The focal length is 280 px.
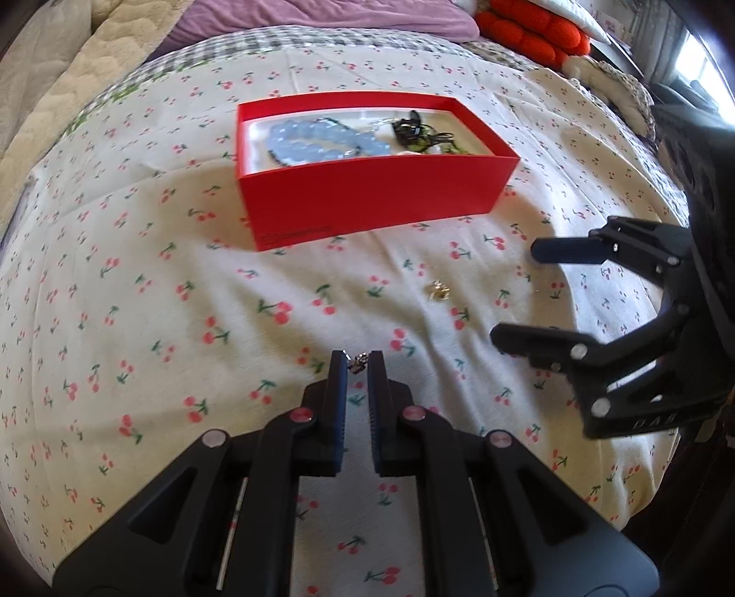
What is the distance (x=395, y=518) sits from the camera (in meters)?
0.099

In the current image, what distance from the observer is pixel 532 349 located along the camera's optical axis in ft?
0.354

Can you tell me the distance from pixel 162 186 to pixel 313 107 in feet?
0.423

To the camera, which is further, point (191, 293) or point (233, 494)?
point (191, 293)

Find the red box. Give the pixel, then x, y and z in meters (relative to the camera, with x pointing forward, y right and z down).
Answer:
[367,183], at (0.143, 0.007, -0.056)

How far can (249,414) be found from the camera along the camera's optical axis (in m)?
0.116

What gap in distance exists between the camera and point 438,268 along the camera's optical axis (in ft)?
0.550

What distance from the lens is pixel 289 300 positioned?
0.148 m

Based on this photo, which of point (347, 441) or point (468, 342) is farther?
point (468, 342)

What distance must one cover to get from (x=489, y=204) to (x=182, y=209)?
22.2 cm

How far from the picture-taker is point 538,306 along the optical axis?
0.162 metres

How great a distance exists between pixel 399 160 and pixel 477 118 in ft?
0.362

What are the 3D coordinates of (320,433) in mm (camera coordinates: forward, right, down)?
(73, -10, 41)

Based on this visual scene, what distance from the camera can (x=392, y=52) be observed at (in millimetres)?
295

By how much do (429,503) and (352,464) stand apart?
0.250ft

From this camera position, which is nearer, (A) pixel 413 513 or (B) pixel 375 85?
(A) pixel 413 513

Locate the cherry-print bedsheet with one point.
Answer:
(137, 321)

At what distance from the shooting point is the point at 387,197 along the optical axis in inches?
6.17

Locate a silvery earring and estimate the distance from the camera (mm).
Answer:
(357,362), 138 mm

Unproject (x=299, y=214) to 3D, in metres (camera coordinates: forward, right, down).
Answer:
(0.147, -0.030, -0.041)
